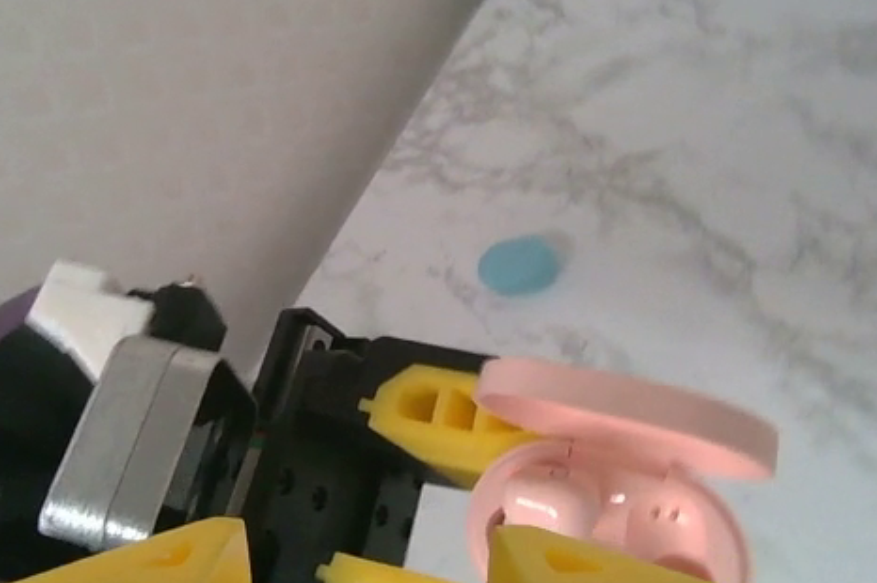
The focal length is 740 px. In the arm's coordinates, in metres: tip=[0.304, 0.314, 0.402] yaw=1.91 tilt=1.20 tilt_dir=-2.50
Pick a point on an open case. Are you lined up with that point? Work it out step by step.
Open case: at (610, 503)
Where the gripper would land if lowered vertically: below the image
Gap right in the image ≈ 0.003 m
Gap up in the image ≈ 0.027 m
Image right, in the arm's axes = (cos(yaw), sin(yaw)) = (cos(1.91), sin(1.91)) = (-0.333, 0.943)
Image up, in the arm's axes = (-sin(yaw), cos(yaw)) = (-0.943, -0.333)
Move = gap right × image right + gap up × image up = 0.003 × (-0.333, 0.943) + 0.027 × (-0.943, -0.333) = (-0.026, -0.006) m
New position = tip + move = (0.304, 0.314) + (-0.026, -0.006) = (0.278, 0.308) m
Distance to move = √((-0.026)² + (-0.006)²) = 0.027 m
Lined up (within 0.02 m)? 0.027 ≥ 0.02, so no
